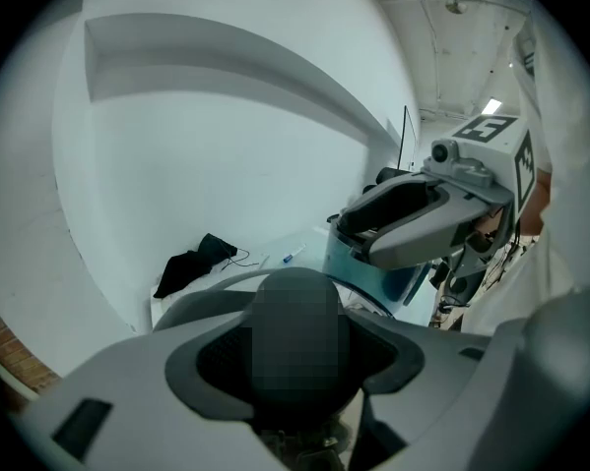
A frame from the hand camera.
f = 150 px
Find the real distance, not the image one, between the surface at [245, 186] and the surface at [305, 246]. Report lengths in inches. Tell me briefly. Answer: As the crow flies, the surface at [245, 186] to the surface at [305, 246] is 13.4 in.
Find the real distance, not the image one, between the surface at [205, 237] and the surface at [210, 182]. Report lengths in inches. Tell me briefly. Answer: As the crow flies, the surface at [205, 237] to the surface at [210, 182] is 7.2 in.
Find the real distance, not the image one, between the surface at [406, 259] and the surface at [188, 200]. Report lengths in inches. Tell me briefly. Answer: As the crow flies, the surface at [406, 259] to the surface at [188, 200] is 21.2 in.
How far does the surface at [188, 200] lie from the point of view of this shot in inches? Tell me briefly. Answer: From the viewpoint of this photo, the surface at [188, 200] is 16.1 in away.
